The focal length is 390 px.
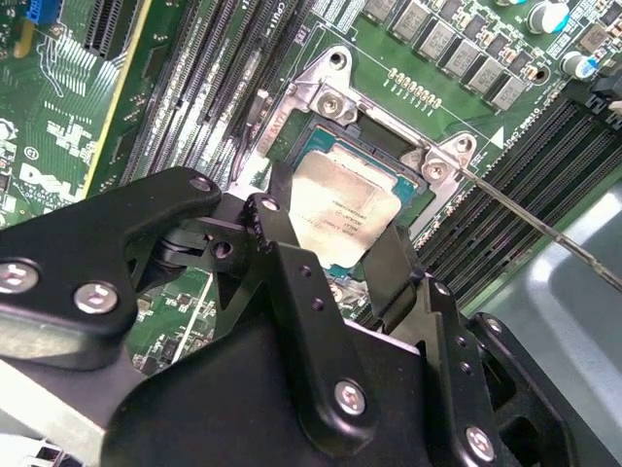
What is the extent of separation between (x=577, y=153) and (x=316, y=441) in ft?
0.469

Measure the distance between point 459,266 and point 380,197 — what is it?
0.054 meters

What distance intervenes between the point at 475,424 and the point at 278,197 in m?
0.082

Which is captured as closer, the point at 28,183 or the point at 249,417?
the point at 249,417

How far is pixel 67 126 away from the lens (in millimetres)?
141

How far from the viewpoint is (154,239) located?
3.58 inches

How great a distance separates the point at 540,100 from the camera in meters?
0.135

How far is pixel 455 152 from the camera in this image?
0.144 m

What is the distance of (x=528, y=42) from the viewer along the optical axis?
0.126m

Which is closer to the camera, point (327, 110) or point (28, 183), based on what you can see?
point (327, 110)

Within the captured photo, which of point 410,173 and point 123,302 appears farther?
point 410,173

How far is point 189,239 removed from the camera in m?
0.103

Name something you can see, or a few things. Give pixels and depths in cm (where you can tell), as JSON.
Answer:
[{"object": "cpu", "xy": [342, 206], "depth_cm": 14.9}, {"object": "thin lever", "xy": [545, 228]}]

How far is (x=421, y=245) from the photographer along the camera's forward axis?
0.167 m

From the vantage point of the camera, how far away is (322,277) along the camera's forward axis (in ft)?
0.295

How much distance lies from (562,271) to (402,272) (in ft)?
0.259

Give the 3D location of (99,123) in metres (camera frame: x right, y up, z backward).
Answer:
(-0.077, 0.040, -0.140)

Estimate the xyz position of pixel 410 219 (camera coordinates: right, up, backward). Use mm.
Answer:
(42, 5, -160)
